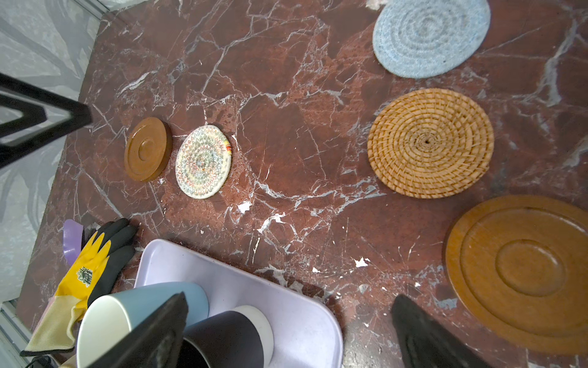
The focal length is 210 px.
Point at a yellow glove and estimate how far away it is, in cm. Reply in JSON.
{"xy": [88, 280], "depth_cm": 36.2}
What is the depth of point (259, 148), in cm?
28.7
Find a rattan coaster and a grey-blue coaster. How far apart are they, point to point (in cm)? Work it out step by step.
Rattan coaster: pixel (431, 134), depth ≈ 20.7 cm
Grey-blue coaster: pixel (427, 33), depth ≈ 22.2 cm
Gap in the image plane ≈ 10.5 cm
Depth gap = 22.2 - 20.7 = 1.5 cm
Total distance = sqrt(gap in the image plane^2 + depth gap^2) = sqrt(10.5^2 + 1.5^2) = 10.6 cm
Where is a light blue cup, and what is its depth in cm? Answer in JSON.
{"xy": [107, 309], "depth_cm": 21.1}
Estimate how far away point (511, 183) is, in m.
0.18
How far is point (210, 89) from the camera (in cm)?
34.2
